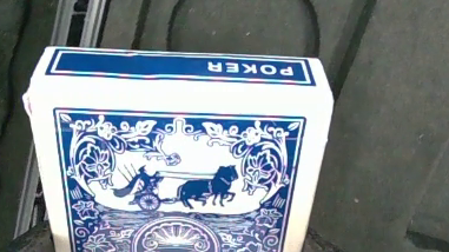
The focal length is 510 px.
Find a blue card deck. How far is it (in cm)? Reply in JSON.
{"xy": [182, 134], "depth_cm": 11.0}
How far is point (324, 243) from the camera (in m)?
0.123
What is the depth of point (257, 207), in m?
0.121
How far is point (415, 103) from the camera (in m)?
0.159
